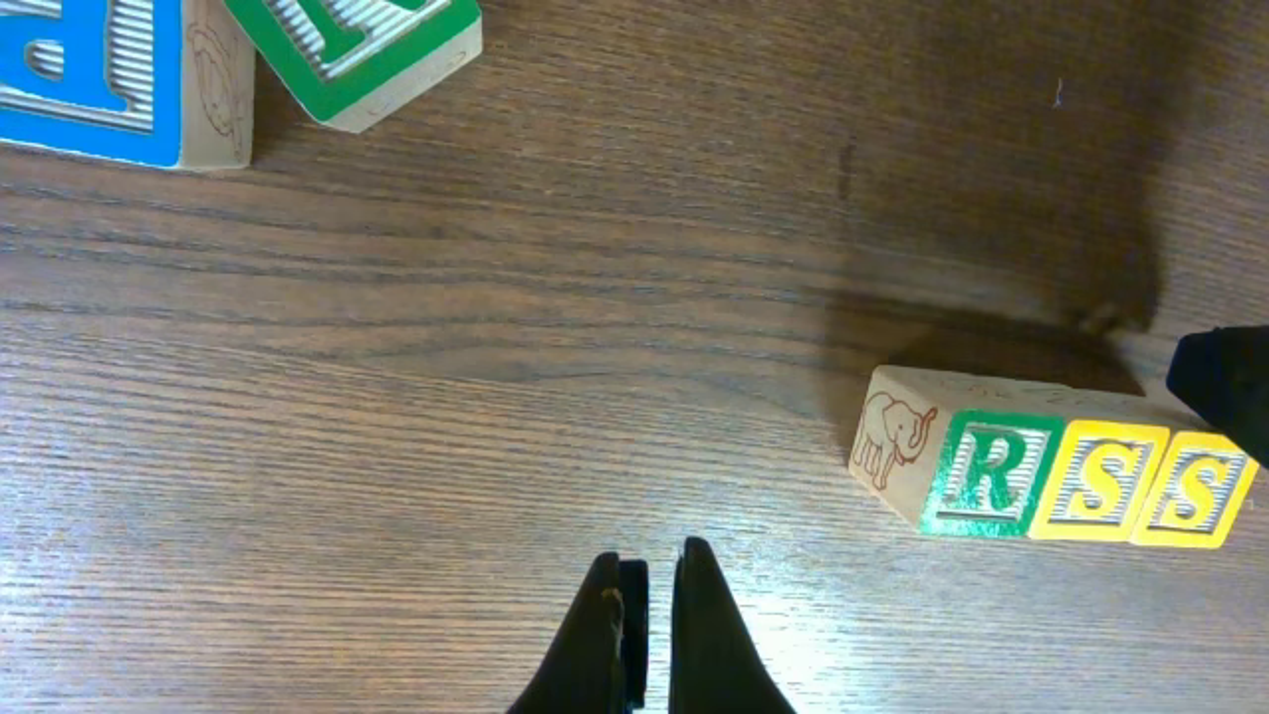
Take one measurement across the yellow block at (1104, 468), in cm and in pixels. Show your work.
Actual size ≈ 2.9 cm
Endpoints: (1079, 538), (1122, 423)
Size in the image = sqrt((1122 - 1079)^2 + (538 - 423)^2) = 123 px
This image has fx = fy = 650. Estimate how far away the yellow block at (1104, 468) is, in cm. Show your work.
Depth = focal length * actual size / size in the image = 650 * 2.9 / 123 = 15.3 cm
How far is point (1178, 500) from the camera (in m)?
0.153
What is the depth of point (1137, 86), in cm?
15.5
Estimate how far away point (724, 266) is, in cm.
14.6
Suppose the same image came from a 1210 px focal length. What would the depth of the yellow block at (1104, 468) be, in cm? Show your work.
Depth = focal length * actual size / size in the image = 1210 * 2.9 / 123 = 28.5 cm
